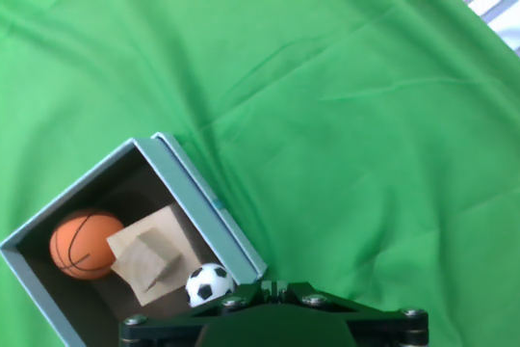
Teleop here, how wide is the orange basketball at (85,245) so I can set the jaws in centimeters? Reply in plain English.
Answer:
The physical width of the orange basketball at (85,245) comes out to 5.0 cm.
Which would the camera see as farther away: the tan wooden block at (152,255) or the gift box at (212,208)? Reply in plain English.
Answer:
Of the tan wooden block at (152,255) and the gift box at (212,208), the camera is farther from the gift box.
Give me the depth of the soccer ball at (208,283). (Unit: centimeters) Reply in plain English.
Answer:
The soccer ball at (208,283) is at a depth of 30.7 cm.
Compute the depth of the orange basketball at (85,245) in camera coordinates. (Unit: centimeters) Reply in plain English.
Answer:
The orange basketball at (85,245) sits 34.9 cm from the camera.
